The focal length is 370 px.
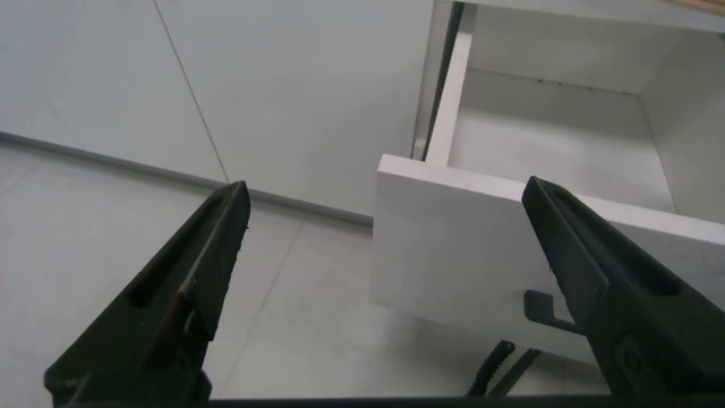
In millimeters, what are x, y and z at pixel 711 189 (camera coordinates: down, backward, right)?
(-19, -404, 395)

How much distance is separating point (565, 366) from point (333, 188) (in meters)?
0.56

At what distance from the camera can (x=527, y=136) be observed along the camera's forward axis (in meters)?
0.54

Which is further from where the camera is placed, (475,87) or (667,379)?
(475,87)

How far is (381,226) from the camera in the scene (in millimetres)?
296

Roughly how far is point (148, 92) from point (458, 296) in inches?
25.39

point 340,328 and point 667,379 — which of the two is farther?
point 340,328

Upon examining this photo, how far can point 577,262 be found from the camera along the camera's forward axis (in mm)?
100

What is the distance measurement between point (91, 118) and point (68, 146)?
0.20 metres

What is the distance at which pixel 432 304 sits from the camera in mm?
374

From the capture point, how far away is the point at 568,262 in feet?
0.34

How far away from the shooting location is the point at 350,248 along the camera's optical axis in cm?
86.7

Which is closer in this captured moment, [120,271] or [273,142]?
[273,142]

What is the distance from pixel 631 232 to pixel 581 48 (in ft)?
1.50

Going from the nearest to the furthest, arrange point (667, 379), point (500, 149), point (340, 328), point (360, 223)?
point (667, 379) < point (500, 149) < point (340, 328) < point (360, 223)

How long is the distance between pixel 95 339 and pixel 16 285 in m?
1.03

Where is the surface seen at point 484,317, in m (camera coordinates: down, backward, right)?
(0.110, -0.367, 0.126)

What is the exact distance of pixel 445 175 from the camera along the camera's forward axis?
24.5 centimetres

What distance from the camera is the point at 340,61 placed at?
1.704 feet

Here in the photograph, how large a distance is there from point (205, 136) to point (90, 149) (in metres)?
0.37

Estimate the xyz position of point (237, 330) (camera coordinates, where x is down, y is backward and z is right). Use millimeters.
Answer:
(251, -756, -247)

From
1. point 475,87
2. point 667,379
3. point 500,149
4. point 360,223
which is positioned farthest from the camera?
point 360,223

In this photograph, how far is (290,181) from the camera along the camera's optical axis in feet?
2.48
